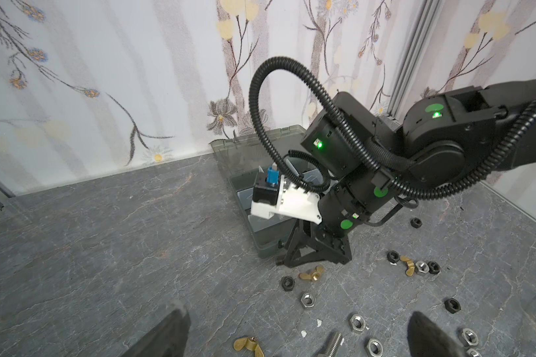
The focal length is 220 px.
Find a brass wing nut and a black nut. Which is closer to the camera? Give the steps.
Brass wing nut: at (247, 342), depth ≈ 32.2 cm
Black nut: at (453, 306), depth ≈ 39.6 cm
Depths: 32.2 < 39.6
Closer: brass wing nut
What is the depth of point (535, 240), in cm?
51.6
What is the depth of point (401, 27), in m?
0.742
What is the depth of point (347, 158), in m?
0.225
